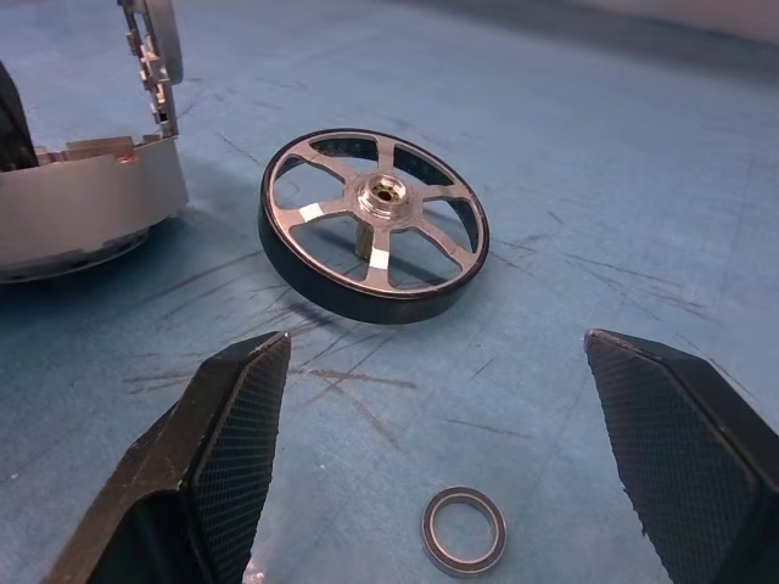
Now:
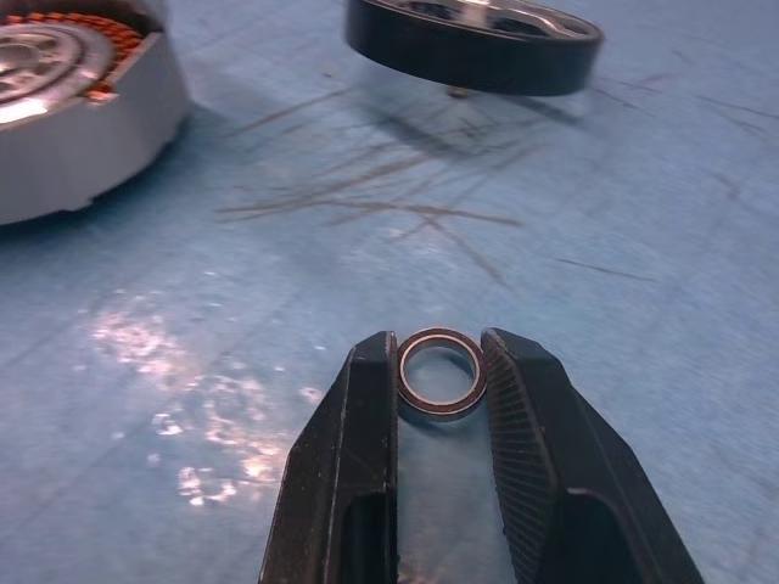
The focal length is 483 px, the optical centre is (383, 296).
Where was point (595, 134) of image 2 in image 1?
[484, 292]
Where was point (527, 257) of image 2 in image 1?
[422, 419]
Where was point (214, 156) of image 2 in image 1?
[130, 322]
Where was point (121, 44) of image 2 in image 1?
moved
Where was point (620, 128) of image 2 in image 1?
[504, 286]
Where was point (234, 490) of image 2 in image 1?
out of view
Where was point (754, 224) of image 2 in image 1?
hidden
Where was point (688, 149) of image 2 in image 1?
[561, 304]
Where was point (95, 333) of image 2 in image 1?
out of view
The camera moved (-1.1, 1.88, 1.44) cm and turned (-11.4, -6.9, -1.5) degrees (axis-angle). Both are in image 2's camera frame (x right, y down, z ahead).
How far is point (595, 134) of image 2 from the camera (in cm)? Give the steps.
Same point in image 1: (484, 292)
Lens distortion: small
With the camera's turn undone = (484, 292) rotated by (11.4, 6.9, 1.5) degrees = (551, 196)
Shift in y = 196 - 134 = 62 px
Pixels from centre = 196 - 296 = -100 px
Depth = (focal length * move down - pixels from centre * move ahead) / shift = (483 * 1.88 - (-100) * 1.44) / 62 = (908.04 - (-144)) / 62 = 1052.04 / 62 = 17.0 cm
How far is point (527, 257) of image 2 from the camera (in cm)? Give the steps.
Same point in image 1: (422, 419)
Lens distortion: small
With the camera's turn undone = (422, 419) rotated by (11.4, 6.9, 1.5) degrees = (478, 323)
Shift in y = 323 - 257 = 66 px
Pixels from centre = 323 - 296 = 27 px
Depth = (focal length * move down - pixels from centre * move ahead) / shift = (483 * 1.88 - 27 * 1.44) / 66 = (908.04 - 38.88) / 66 = 869.16 / 66 = 13.2 cm
